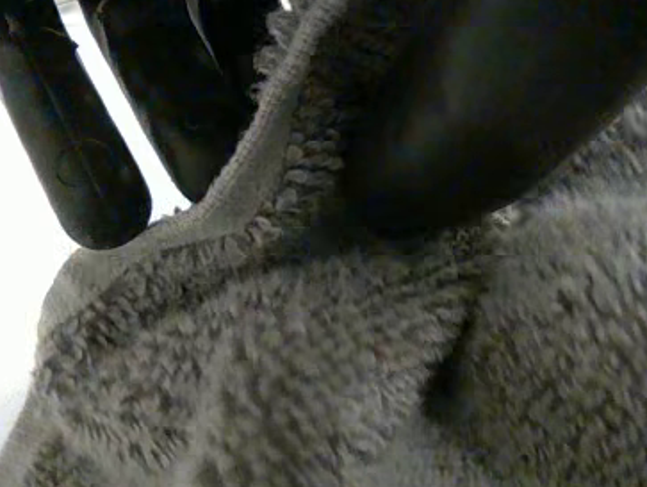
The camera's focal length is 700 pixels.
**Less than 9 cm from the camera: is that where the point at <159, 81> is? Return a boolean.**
false

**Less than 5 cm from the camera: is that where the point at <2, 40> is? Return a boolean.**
false

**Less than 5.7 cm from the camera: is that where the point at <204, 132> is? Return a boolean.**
false

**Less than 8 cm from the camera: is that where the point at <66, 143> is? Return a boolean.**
false

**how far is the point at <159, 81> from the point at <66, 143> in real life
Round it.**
2 cm

